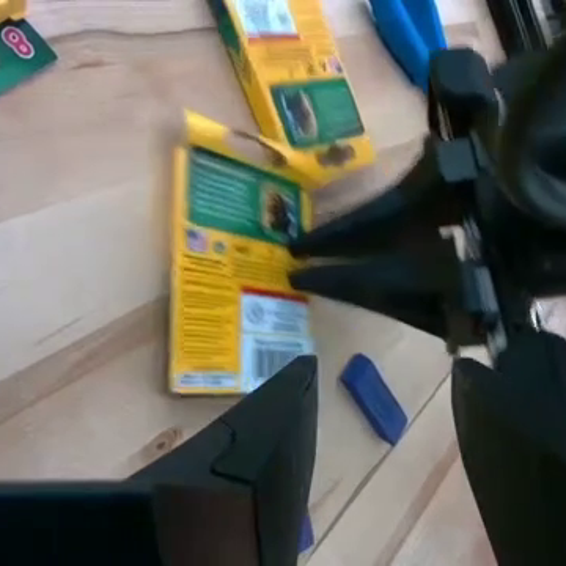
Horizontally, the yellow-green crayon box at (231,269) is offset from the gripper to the left.
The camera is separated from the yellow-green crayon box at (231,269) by 212 millimetres.
